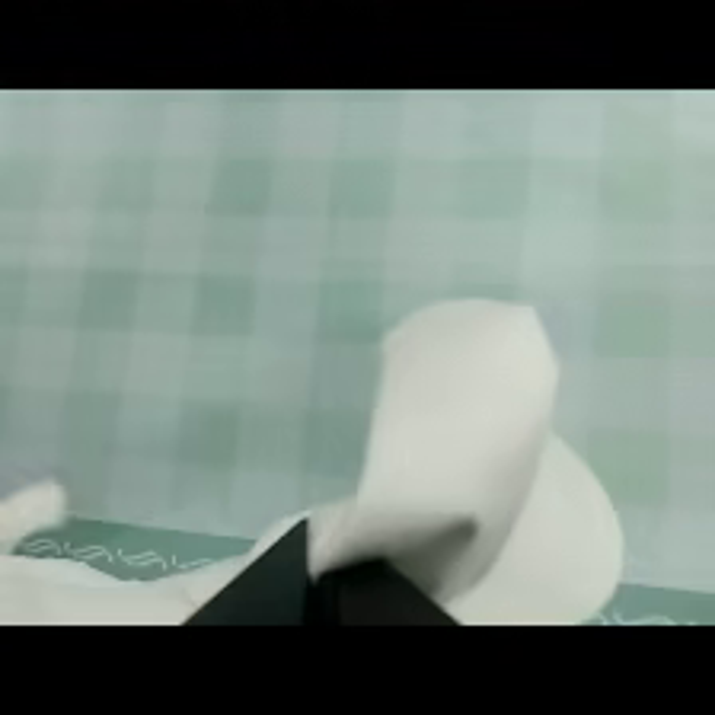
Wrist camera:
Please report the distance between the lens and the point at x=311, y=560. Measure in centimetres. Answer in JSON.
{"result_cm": 16.3}

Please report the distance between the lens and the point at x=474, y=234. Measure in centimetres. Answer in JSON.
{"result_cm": 43.6}

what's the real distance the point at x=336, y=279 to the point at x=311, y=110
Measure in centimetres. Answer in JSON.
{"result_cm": 11.8}

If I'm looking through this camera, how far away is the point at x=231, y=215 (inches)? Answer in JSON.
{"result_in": 18.5}

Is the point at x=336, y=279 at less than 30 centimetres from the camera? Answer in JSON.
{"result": false}

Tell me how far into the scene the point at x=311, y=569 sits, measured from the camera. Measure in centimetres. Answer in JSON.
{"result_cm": 16.1}

